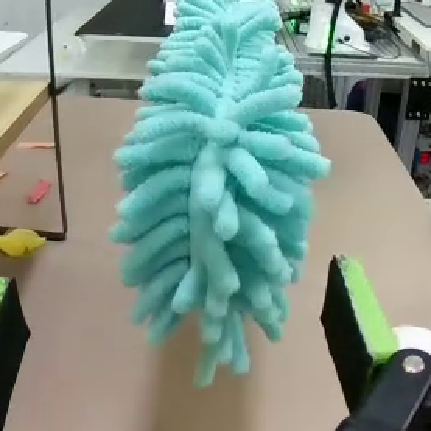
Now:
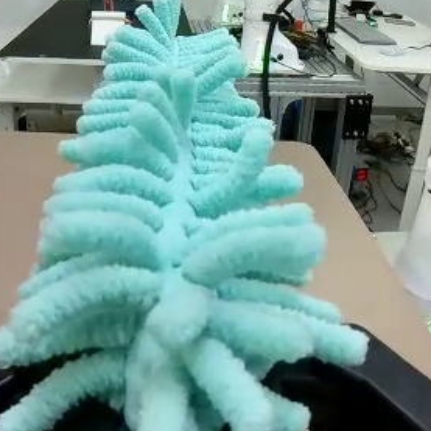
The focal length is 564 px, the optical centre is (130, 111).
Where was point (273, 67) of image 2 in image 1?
[338, 48]
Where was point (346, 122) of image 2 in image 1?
[409, 103]
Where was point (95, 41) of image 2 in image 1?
[170, 21]
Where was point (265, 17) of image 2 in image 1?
out of view
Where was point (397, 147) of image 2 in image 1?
out of view
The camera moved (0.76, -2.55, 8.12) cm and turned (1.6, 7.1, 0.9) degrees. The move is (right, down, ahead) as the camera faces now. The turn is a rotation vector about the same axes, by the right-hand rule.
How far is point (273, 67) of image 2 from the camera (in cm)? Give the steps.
Same point in image 1: (338, 48)
Lens distortion: too large to triangulate
Estimated depth ≈ 168.8 cm
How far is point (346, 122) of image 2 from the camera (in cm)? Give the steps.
Same point in image 1: (409, 103)
Lens distortion: too large to triangulate
Estimated depth ≈ 172.9 cm
